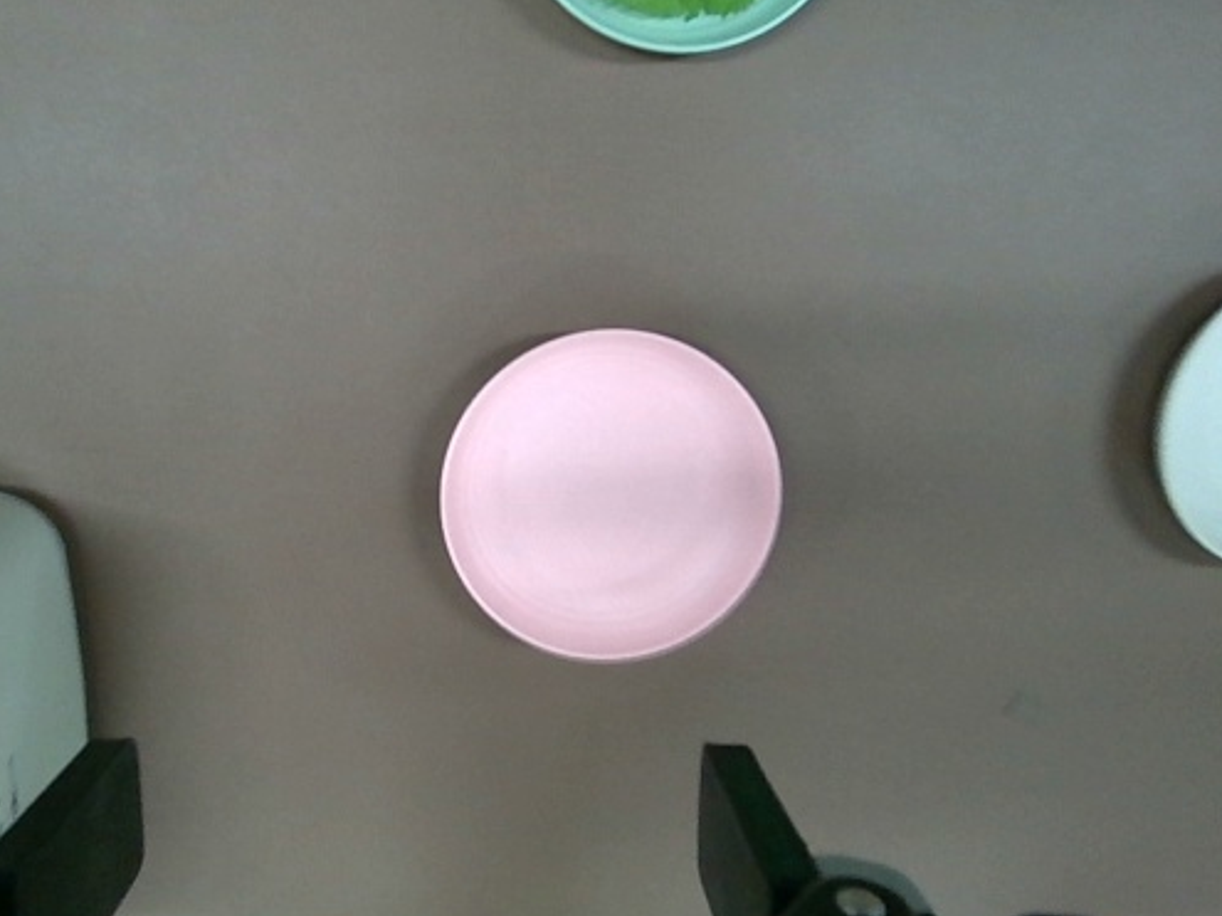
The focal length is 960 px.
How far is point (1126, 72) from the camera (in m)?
0.556
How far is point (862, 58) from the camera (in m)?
0.544
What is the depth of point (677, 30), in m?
0.523
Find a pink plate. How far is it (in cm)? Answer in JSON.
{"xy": [611, 465], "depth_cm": 57.6}
